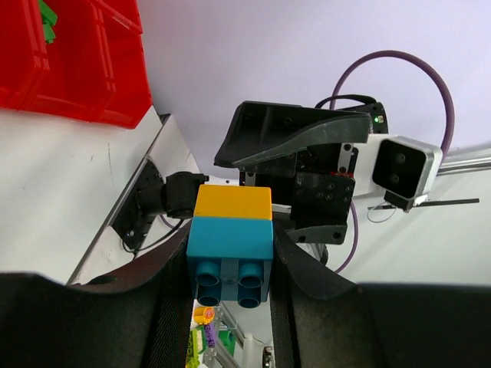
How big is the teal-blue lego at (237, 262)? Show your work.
Actual span ≈ 2.9 cm
Edge pixels: (187, 260), (271, 264)
Apparent span = √((271 - 187)² + (264 - 260)²) = 84 px
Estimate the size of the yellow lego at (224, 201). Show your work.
Actual span ≈ 3.0 cm
Edge pixels: (197, 200), (271, 203)
Apparent span = √((271 - 197)² + (203 - 200)²) = 74 px
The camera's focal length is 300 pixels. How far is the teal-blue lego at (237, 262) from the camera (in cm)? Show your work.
Depth = focal length × actual span / apparent span = 300 × 2.9 / 84 = 10.4 cm
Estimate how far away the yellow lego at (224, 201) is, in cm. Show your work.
Depth = focal length × actual span / apparent span = 300 × 3.0 / 74 = 12.2 cm
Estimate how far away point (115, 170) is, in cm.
57.0
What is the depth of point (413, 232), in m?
1.175
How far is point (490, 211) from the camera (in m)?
1.055
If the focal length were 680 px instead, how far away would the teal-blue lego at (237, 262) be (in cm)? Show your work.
Depth = focal length × actual span / apparent span = 680 × 2.9 / 84 = 23.5 cm
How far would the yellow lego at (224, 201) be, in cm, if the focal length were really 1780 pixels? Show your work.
Depth = focal length × actual span / apparent span = 1780 × 3.0 / 74 = 72.2 cm
